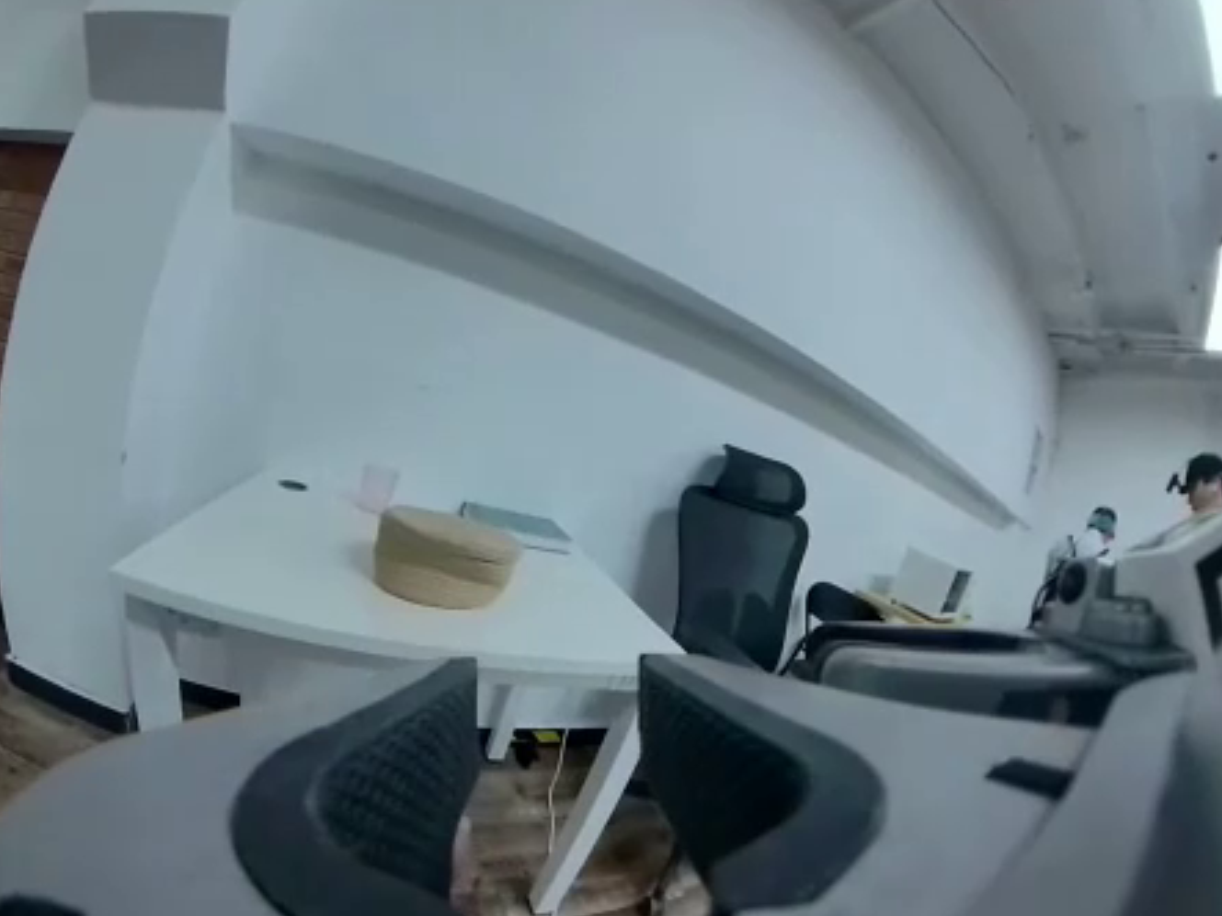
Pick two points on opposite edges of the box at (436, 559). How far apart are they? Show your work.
Actual size ≈ 20.2 cm
Edge pixels: (372, 549), (511, 572)
Apparent size = sqrt((511 - 372)^2 + (572 - 549)^2) = 141 px
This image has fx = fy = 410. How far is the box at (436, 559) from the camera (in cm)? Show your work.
Depth = focal length * actual size / apparent size = 410 * 20.2 / 141 = 58.7 cm
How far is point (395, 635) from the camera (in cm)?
45.0
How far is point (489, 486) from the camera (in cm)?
106.4
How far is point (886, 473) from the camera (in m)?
1.632
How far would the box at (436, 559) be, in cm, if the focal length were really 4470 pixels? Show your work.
Depth = focal length * actual size / apparent size = 4470 * 20.2 / 141 = 640.4 cm
